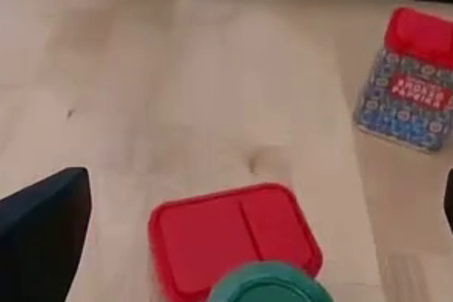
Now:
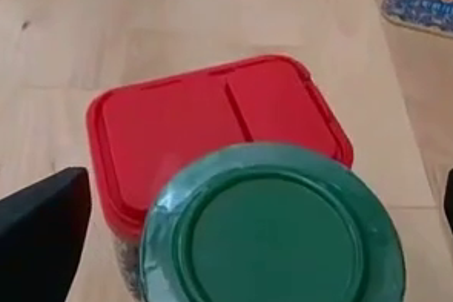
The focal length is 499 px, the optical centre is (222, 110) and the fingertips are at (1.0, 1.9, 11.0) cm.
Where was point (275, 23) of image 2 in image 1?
[270, 123]
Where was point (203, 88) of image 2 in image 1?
[226, 205]
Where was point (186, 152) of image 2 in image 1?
[217, 255]
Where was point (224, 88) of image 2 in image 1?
[239, 206]
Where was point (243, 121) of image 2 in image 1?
[252, 234]
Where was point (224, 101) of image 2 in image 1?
[240, 217]
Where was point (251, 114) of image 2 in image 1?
[257, 229]
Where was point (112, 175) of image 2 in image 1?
[169, 270]
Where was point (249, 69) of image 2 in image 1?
[256, 193]
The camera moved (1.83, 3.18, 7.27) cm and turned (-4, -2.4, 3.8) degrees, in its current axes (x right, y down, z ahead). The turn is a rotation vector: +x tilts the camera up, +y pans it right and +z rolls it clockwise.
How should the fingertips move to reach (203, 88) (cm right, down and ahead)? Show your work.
Match in image 1: (226, 205)
Lens distortion: small
Without the rotation = (226, 205) rotated by (4, 2.4, -3.8) degrees = (252, 168)
Disparity in y = 168 - 88 = 80 px
Pixels from centre = 168 - 110 = 58 px
Depth = (focal length * move down - pixels from centre * move ahead) / disparity = (499 * 3.18 - 58 * 7.27) / 80 = (1586.82 - 421.66) / 80 = 1165.16 / 80 = 14.6 cm
Right of the camera = (x - centre x) * depth / focal length = (203 - 222) * 14.6 / 499 = -0.6 cm
Down from the camera = (y - centre y) * depth / focal length = (88 - 110) * 14.6 / 499 = -0.6 cm
From the fingertips = (right, down, depth) - fingertips = (-0.6, -0.6, 14.6) - (1.0, 1.9, 11.0) = (-1.6, -2.5, 3.6) cm
Would closing now pinch that exact spot? no
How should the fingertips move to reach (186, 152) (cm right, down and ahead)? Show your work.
Match in image 1: (217, 255)
Lens distortion: small
Without the rotation = (217, 255) rotated by (4, 2.4, -3.8) degrees = (246, 217)
Disparity in y = 217 - 152 = 65 px
Pixels from centre = 217 - 110 = 107 px
Depth = (focal length * move down - pixels from centre * move ahead) / disparity = (499 * 3.18 - 107 * 7.27) / 65 = (1586.82 - 777.89) / 65 = 808.93 / 65 = 12.4 cm
Right of the camera = (x - centre x) * depth / focal length = (186 - 222) * 12.4 / 499 = -0.9 cm
Down from the camera = (y - centre y) * depth / focal length = (152 - 110) * 12.4 / 499 = 1.0 cm
From the fingertips = (right, down, depth) - fingertips = (-0.9, 1.0, 12.4) - (1.0, 1.9, 11.0) = (-1.9, -0.9, 1.4) cm
Would closing now pinch that exact spot? no
